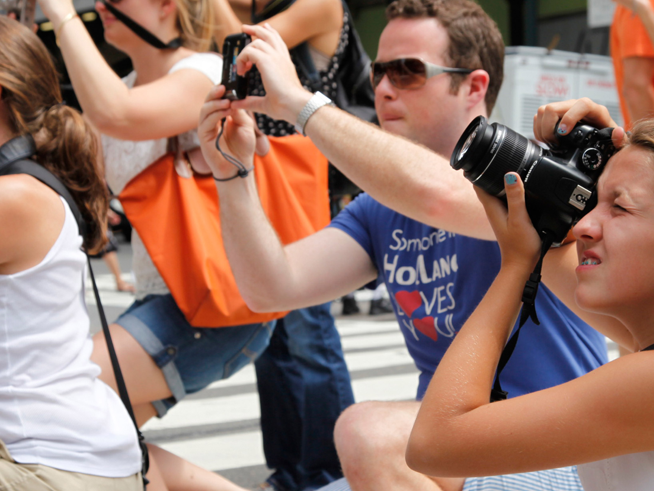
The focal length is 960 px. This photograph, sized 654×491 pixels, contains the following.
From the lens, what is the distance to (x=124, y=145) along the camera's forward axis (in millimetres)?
3074

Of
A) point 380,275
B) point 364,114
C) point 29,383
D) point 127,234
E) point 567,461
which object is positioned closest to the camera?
point 567,461

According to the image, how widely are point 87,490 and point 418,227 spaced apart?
3.23ft

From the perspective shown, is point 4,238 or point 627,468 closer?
point 627,468

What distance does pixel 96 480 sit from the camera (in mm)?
2171

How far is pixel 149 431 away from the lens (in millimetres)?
4743

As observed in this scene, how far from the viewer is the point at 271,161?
9.77 ft

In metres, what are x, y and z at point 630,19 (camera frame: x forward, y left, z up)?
(4.32, -1.35, 1.00)

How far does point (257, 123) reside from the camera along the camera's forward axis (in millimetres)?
3268

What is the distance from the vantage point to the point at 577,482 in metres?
2.02

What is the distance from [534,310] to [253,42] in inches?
37.5

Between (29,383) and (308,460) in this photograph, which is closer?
(29,383)

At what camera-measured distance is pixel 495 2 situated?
1635 cm

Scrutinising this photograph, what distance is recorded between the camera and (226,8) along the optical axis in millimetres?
3343

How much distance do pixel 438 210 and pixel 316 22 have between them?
4.90 ft

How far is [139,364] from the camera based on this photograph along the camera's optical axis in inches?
108

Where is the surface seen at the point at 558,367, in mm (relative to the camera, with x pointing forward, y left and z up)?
(2080, -492, -260)

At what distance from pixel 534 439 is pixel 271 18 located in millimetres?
2160

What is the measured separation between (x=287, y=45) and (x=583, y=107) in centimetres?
175

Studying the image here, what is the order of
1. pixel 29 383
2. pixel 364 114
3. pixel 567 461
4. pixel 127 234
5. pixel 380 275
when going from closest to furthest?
pixel 567 461 → pixel 29 383 → pixel 380 275 → pixel 364 114 → pixel 127 234

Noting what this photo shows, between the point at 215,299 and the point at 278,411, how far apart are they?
0.83 meters

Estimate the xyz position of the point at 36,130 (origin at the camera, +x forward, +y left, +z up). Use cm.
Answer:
(243, 74, 29)

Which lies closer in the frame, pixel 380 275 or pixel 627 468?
pixel 627 468
